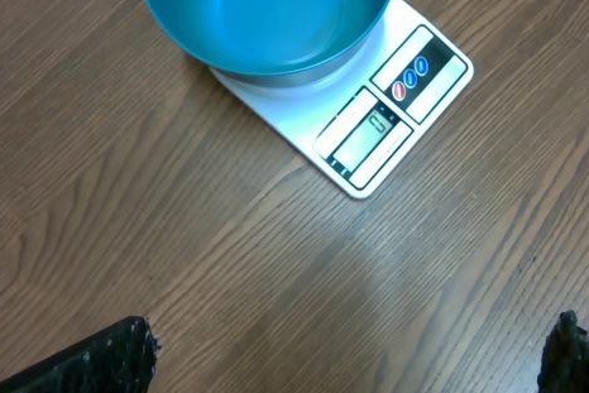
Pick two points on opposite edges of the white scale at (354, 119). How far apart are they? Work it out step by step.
Real size ≈ 15.2 cm
Edge pixels: (287, 139), (406, 3)
Size in pixels = √((406 - 287)² + (139 - 3)²) = 181 px
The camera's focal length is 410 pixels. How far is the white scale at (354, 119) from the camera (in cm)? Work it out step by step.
Distance from the camera = focal length · real size / size in pixels = 410 · 15.2 / 181 = 34.4 cm
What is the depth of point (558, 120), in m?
0.355
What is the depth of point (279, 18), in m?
0.319
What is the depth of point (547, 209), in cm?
34.5
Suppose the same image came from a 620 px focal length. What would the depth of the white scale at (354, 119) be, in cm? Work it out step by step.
Distance from the camera = focal length · real size / size in pixels = 620 · 15.2 / 181 = 52.1 cm
